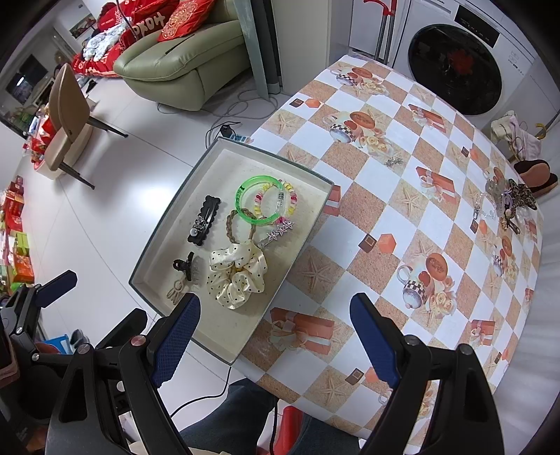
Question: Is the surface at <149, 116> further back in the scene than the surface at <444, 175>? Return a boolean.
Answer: true

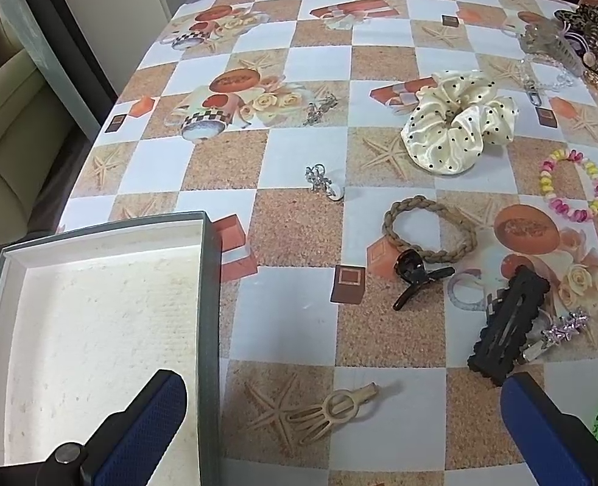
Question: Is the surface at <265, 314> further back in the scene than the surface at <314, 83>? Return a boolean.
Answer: false

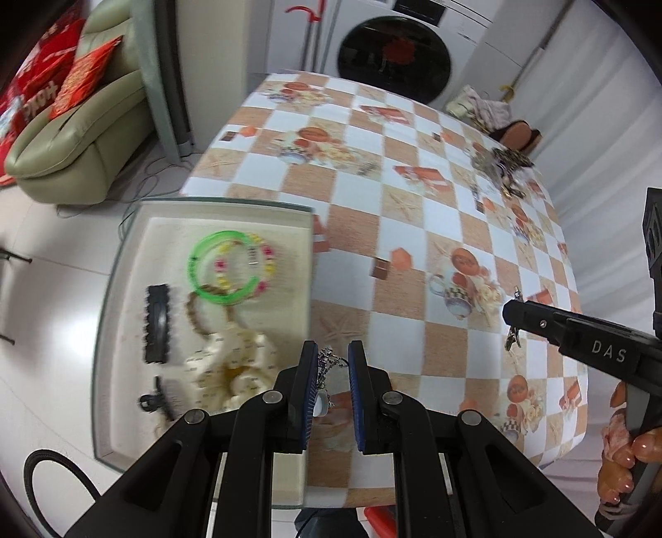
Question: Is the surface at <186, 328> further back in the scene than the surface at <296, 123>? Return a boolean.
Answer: false

